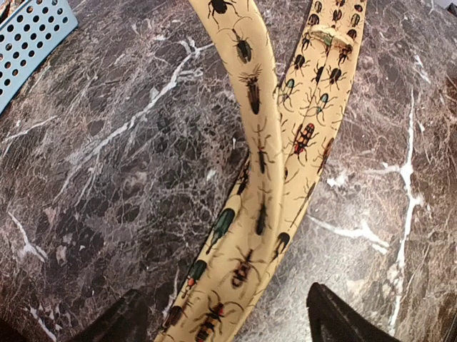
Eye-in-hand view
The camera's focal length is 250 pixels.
1. In camera terms, does the TCP go up or down to point at the blue basket at (40, 24)?
Up
2. The gripper needs to line up with the blue basket at (40, 24); what side-to-side move does that take?
Left by 0.214 m
3. How far ahead of the fingertips is the blue basket at (40, 24), measured along the gripper's pointing direction?
0.181 m
